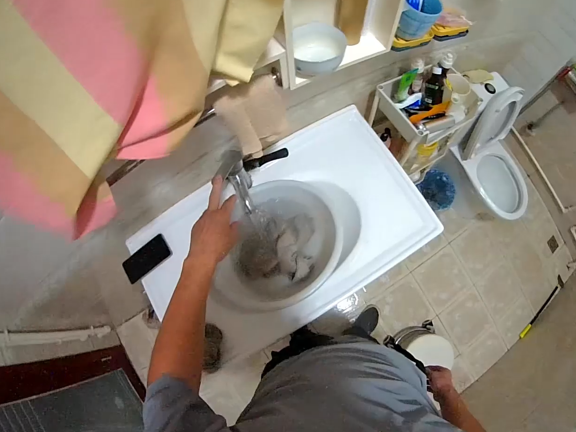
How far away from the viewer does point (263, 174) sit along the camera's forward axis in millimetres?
783

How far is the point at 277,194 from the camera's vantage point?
800 mm

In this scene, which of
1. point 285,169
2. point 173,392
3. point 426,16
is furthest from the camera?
point 285,169

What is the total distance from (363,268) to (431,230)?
218mm

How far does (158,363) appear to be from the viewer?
0.35 m

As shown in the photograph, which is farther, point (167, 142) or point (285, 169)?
point (285, 169)

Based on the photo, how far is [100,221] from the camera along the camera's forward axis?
1.342ft

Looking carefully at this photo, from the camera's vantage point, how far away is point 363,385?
0.33 metres

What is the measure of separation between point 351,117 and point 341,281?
47.6cm

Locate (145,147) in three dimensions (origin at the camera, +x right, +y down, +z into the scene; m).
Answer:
(-0.202, -0.094, 0.358)

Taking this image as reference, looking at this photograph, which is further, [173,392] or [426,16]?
[426,16]

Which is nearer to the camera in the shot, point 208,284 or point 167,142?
point 167,142

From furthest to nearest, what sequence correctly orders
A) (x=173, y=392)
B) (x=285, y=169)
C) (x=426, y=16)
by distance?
(x=285, y=169) > (x=426, y=16) > (x=173, y=392)

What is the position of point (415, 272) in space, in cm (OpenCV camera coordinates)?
(71.0, 32.2, 147.9)

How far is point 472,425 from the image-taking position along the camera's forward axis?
1.129 feet

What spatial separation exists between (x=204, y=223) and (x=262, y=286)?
0.30 metres

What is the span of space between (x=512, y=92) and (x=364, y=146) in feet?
2.64

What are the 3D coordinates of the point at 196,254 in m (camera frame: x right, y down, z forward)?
(-0.160, 0.065, 0.477)

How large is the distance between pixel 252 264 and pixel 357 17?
63.6 cm

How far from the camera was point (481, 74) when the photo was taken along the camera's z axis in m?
0.93

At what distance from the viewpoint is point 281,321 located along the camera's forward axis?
0.69 m

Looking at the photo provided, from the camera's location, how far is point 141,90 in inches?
12.02

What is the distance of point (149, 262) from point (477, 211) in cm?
185.7
